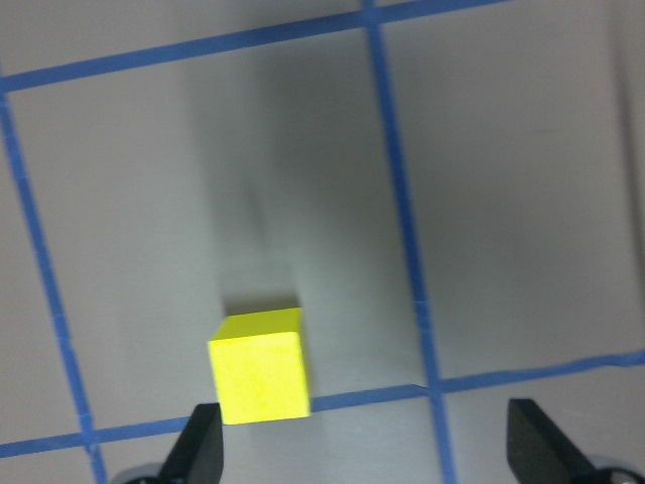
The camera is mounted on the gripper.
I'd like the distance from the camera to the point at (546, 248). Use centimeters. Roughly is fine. ~32 centimeters
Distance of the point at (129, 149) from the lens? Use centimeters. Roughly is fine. ~30 centimeters
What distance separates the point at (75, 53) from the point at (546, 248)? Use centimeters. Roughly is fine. ~33 centimeters
